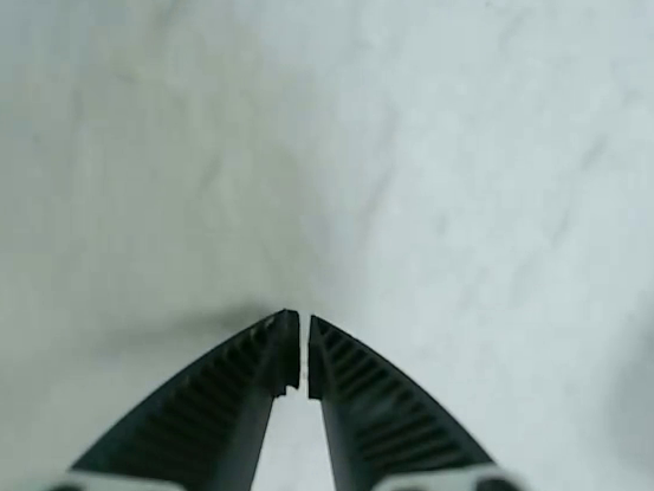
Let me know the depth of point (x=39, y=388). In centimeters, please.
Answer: Its depth is about 11.9 cm.
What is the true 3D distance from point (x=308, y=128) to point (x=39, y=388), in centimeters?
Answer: They're about 8.4 cm apart.
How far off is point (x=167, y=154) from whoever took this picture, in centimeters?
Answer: I'd estimate 11.7 cm.
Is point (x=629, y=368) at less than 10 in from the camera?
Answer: yes
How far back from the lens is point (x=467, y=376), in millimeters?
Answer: Close to 132 mm.
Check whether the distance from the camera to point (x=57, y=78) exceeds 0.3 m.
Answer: no
